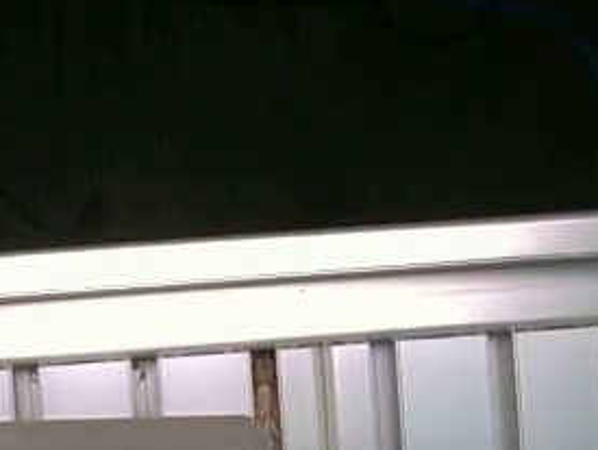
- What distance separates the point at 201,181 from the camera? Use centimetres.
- 113.0 cm
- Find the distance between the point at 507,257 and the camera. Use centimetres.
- 30.5 cm
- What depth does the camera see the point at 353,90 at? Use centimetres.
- 118.1 cm
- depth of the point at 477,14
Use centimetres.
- 122.3 cm
